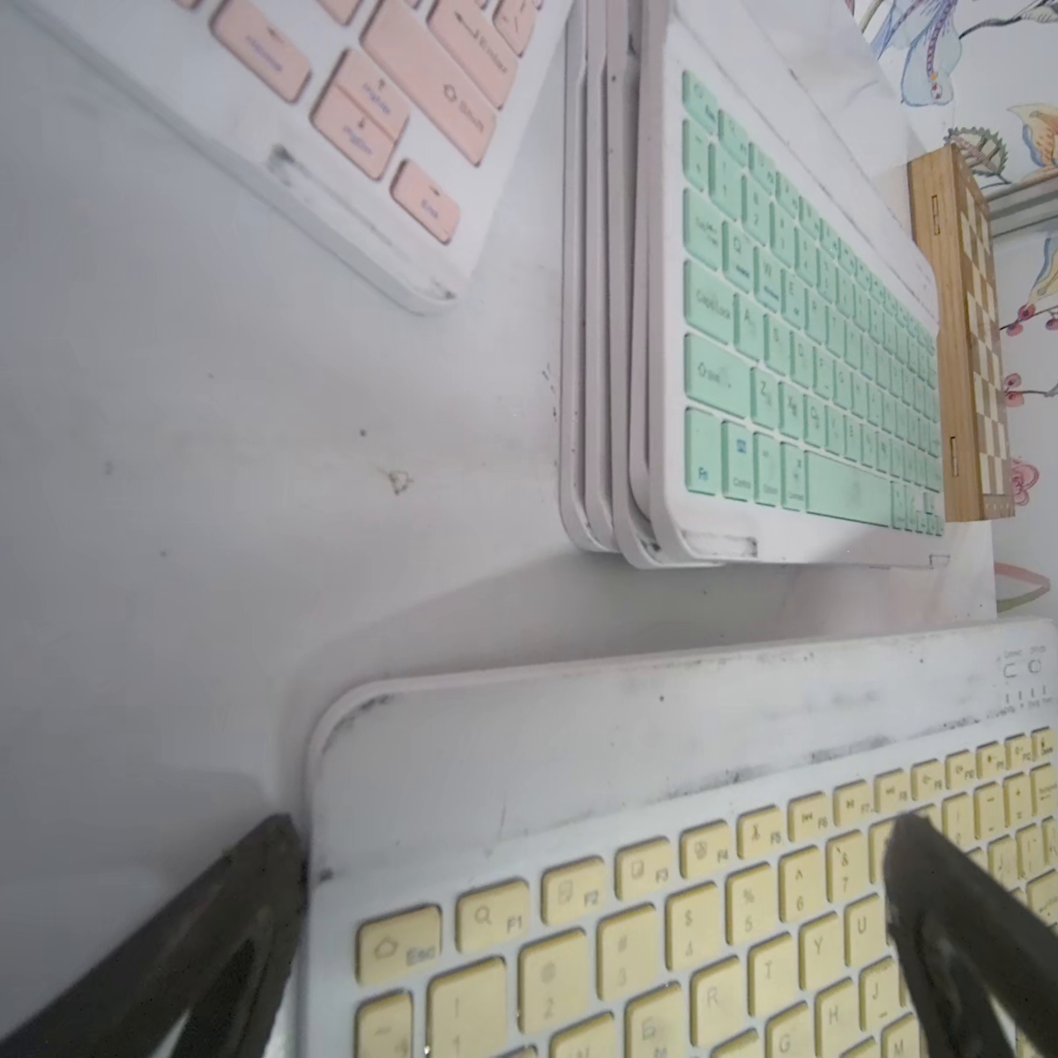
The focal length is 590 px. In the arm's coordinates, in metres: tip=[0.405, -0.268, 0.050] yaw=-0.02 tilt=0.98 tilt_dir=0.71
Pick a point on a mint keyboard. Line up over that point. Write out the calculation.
Mint keyboard: at (808, 358)
Spot straight below the gripper: (498, 812)
Error right in the image ≈ 0.105 m
Error up in the image ≈ 0.108 m
Image right, in the arm's axes = (cos(yaw), sin(yaw)) = (cos(-0.02), sin(-0.02)) = (1.000, -0.020)
Image up, in the arm's axes = (-sin(yaw), cos(yaw)) = (0.020, 1.000)
Move = error right × image right + error up × image up = 0.105 × (1.000, -0.020) + 0.108 × (0.020, 1.000) = (0.107, 0.106) m
New position = tip + move = (0.405, -0.268) + (0.107, 0.106) = (0.512, -0.162) m
Length of the move = √(0.107² + 0.106²) = 0.151 m
Lined up before moving (within 0.02 m)? 0.151 ≥ 0.02, so no
